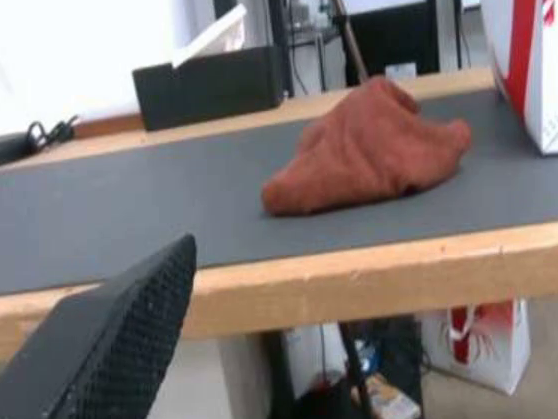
Q: The towel seen at (366, 146) is how far from the camera?
A: Close to 32.3 cm.
Q: Looking at this photo, what's the depth of the surface at (195, 393)?
A: It's 114.2 cm away.
Q: Tell me how far into the scene the surface at (95, 52) sits, measured from the camera.
A: The depth is 95.1 cm.
Q: Let me know how far beyond the surface at (432, 295) the surface at (33, 300) sits along the viewing direction.
A: It's 5.2 cm farther away.
Q: What's the 3D distance the surface at (432, 295) to the towel seen at (366, 146)?
A: roughly 10.6 cm
